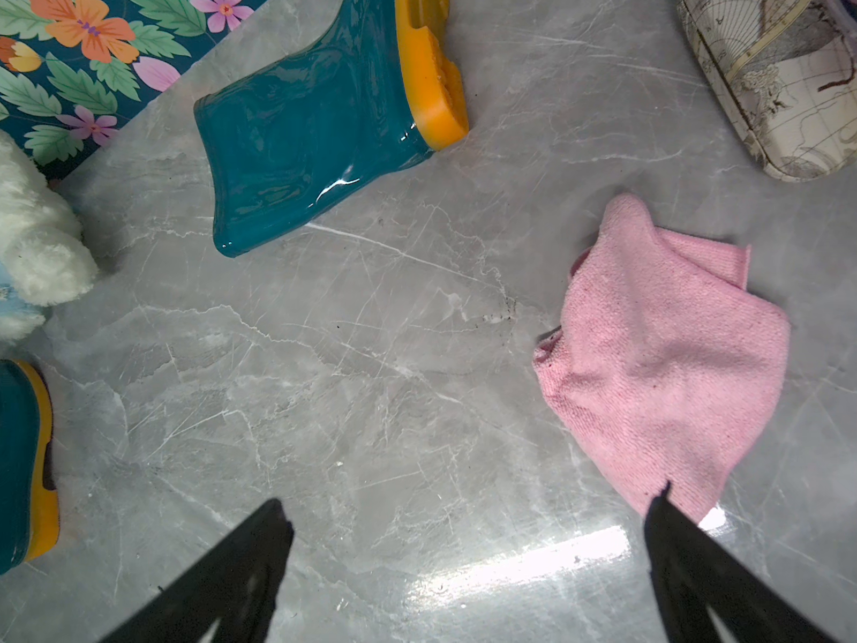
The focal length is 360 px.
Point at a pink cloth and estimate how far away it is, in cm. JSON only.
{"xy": [662, 360], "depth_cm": 23.6}
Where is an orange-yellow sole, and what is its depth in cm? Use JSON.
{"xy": [44, 518], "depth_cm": 44.3}
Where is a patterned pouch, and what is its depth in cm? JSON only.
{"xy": [790, 88], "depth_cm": 21.6}
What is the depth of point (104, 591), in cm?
42.3
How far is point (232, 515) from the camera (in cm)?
36.9
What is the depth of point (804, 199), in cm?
23.9
